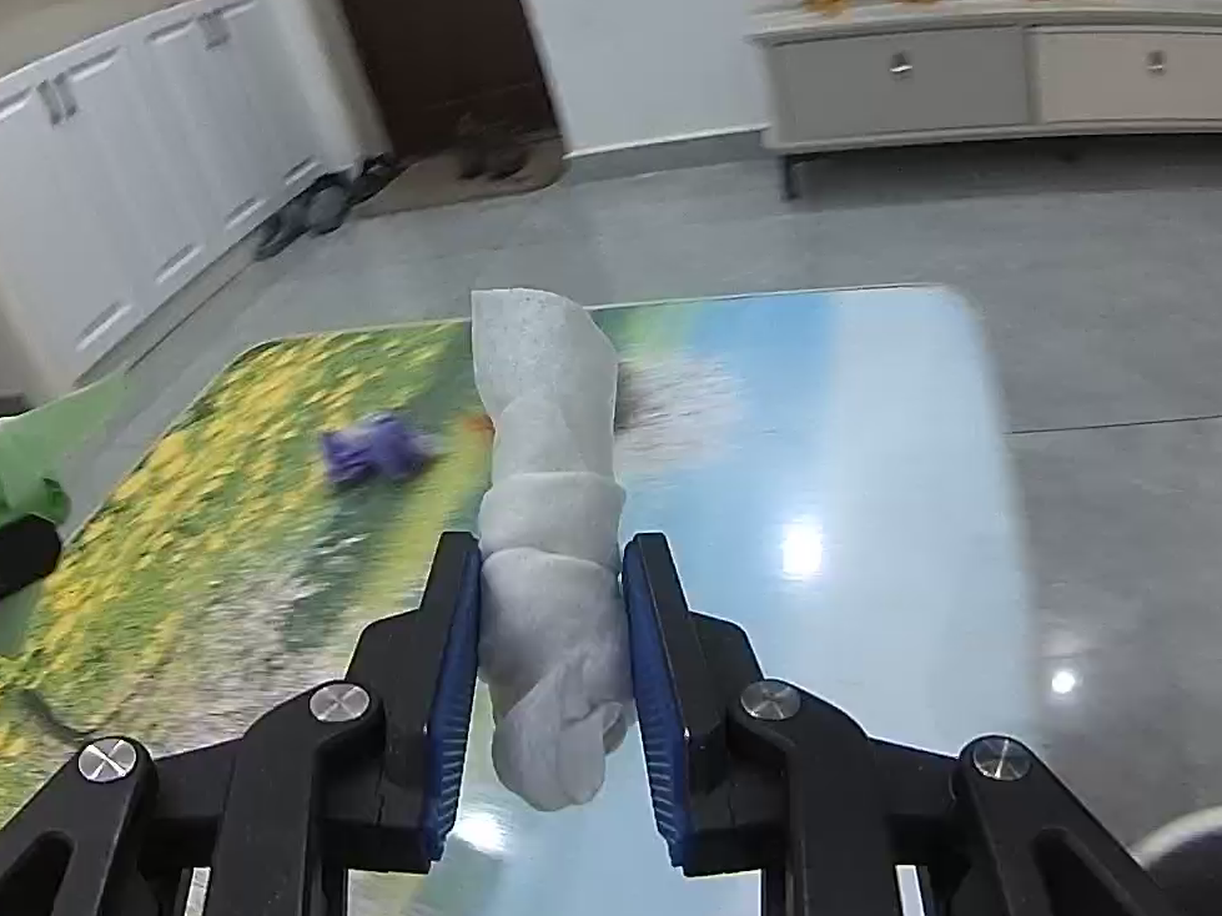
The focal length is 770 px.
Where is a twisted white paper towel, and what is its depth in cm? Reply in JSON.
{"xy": [552, 518], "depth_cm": 11.8}
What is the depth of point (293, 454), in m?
0.50
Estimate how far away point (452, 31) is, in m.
2.67
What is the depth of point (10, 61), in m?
1.76
